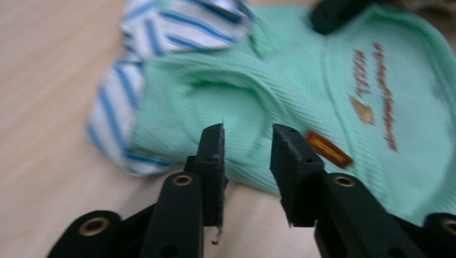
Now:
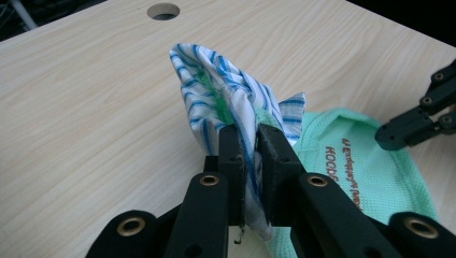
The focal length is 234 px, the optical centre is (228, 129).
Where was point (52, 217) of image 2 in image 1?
out of view
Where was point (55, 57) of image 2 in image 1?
out of view
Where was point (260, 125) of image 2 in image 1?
moved
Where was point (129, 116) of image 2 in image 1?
out of view
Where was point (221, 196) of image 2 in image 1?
on the gripper
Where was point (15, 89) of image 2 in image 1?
out of view
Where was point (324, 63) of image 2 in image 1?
out of view
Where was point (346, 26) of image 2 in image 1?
out of view
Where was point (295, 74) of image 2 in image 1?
out of view
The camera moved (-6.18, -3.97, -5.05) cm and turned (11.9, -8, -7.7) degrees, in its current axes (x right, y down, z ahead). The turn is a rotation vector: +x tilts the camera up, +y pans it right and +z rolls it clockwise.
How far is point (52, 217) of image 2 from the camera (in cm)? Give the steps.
In image 1: out of view, so can't triangulate
Depth by eye ~ 18.6 cm
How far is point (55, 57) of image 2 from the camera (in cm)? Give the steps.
In image 1: out of view, so can't triangulate
Depth by eye ~ 28.7 cm
